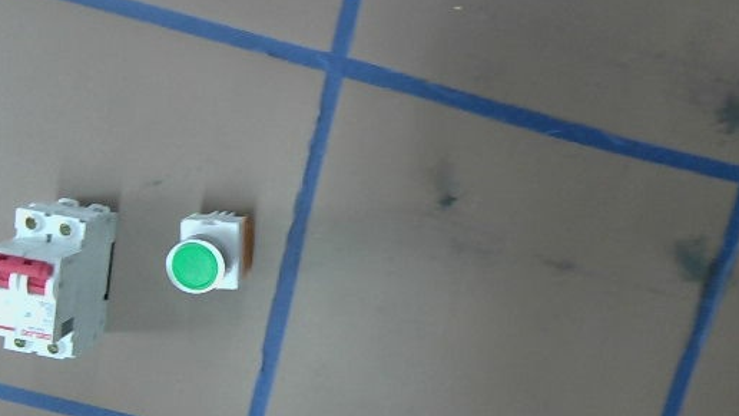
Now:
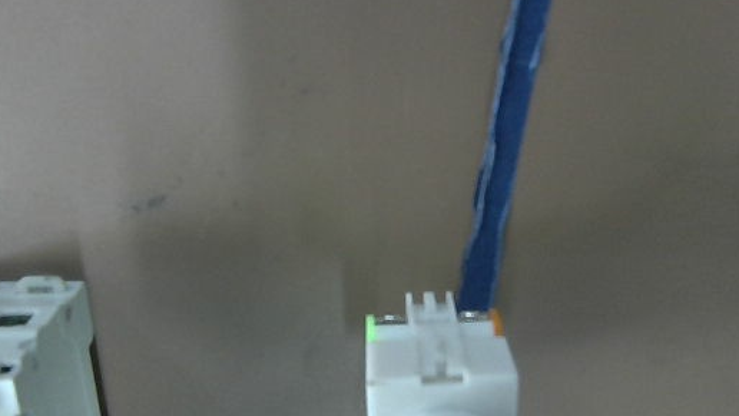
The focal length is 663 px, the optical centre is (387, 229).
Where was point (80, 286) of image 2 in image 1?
[116, 214]
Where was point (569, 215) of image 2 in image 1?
[336, 223]
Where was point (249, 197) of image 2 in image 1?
[197, 188]
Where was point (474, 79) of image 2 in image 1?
[298, 154]
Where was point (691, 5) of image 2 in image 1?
[389, 139]
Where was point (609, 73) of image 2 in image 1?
[354, 162]
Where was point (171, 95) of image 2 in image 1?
[174, 139]
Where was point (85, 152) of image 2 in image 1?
[134, 156]
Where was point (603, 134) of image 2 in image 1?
[352, 187]
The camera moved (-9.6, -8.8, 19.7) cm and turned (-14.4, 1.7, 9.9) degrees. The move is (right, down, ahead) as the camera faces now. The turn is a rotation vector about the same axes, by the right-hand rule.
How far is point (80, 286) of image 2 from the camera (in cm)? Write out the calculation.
Same point in image 1: (116, 214)
Lens distortion: small
With the camera's turn undone = (116, 214) rotated by (14.4, -1.7, -9.9) degrees = (71, 94)
Parallax in y = 94 - 286 = -192 px
Pixels from centre = 94 - 229 = -135 px
Depth = (focal length * move down - pixels from centre * move ahead) / parallax = (663 * (-8.8) - (-135) * 19.7) / (-192) = (-5834.4 - (-2659.5)) / (-192) = -3174.9 / (-192) = 16.5 cm
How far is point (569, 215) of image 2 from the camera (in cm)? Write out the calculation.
Same point in image 1: (336, 223)
Lens distortion: small
With the camera's turn undone = (336, 223) rotated by (14.4, -1.7, -9.9) degrees = (299, 64)
Parallax in x = 299 - 569 = -270 px
Pixels from centre = 299 - 387 = -88 px
Depth = (focal length * move right - pixels from centre * move ahead) / parallax = (663 * (-9.6) - (-88) * 19.7) / (-270) = (-6364.8 - (-1733.6)) / (-270) = -4631.2 / (-270) = 17.2 cm
